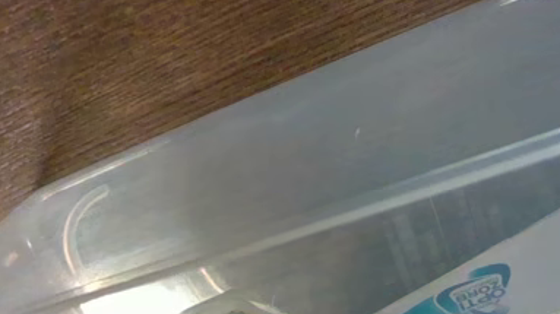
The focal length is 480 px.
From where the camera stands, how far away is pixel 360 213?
0.391 feet

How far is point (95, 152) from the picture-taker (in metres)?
0.12

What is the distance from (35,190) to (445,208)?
0.342 feet

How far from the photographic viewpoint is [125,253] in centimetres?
12.7

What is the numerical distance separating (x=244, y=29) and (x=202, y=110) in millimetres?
21

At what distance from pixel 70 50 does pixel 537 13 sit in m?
0.10

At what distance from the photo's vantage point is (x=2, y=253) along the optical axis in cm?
12.9

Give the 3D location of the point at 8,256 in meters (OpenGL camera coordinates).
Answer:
(-0.078, -0.029, -0.130)

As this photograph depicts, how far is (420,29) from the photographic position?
0.333 ft

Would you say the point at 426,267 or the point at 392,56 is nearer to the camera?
the point at 392,56

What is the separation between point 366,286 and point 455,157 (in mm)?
42

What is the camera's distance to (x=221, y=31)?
10.3 centimetres

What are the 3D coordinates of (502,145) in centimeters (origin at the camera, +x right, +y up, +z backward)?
(5.0, 0.3, -11.0)

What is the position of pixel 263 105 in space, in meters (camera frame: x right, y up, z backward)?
(-0.004, 0.012, -0.109)

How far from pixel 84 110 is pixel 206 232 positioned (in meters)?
0.04

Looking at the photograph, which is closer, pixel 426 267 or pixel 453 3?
pixel 453 3

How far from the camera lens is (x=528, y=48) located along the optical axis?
0.10m

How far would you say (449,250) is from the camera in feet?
0.40

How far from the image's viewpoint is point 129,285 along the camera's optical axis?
131mm
